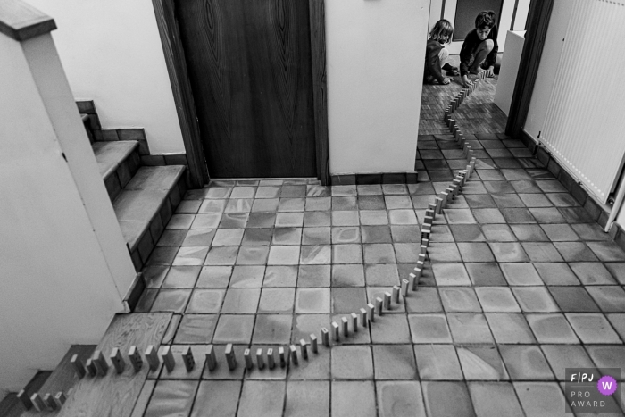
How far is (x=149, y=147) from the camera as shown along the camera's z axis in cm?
331

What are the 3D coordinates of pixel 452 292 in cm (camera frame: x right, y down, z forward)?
(75, 45, 229)

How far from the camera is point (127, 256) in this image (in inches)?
89.4

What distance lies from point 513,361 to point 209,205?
2.22 m

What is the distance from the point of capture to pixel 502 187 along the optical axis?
322 centimetres

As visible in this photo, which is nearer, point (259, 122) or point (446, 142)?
point (259, 122)

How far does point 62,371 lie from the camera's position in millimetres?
2098

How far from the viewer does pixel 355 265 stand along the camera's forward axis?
253 cm

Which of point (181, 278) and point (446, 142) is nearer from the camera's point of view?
point (181, 278)

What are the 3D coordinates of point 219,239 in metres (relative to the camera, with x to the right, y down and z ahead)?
(-0.61, 0.21, 2.82)

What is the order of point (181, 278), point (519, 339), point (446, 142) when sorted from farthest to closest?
point (446, 142)
point (181, 278)
point (519, 339)

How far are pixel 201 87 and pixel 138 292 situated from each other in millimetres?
1587

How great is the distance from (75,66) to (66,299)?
175cm

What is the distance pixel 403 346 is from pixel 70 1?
293 centimetres

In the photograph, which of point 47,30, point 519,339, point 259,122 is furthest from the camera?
point 259,122

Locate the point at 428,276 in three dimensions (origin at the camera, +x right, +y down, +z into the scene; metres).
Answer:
(0.65, 0.38, 2.40)

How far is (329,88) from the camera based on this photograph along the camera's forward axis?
3025mm

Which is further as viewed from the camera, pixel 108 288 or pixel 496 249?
pixel 496 249

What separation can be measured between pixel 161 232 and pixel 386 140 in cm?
174

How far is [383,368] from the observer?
190 centimetres

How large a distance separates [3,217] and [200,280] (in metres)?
1.00

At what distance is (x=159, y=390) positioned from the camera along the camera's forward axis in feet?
6.07

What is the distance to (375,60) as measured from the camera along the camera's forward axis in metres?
2.91
